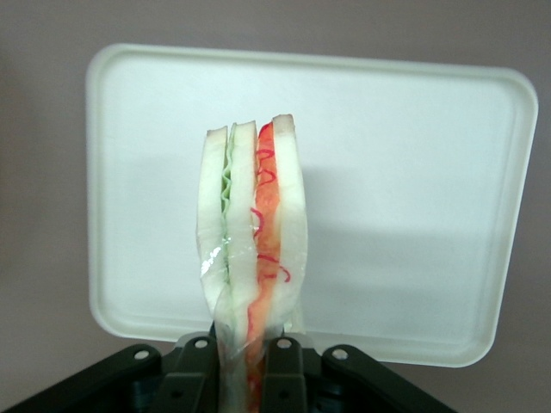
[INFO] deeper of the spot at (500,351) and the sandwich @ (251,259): the spot at (500,351)
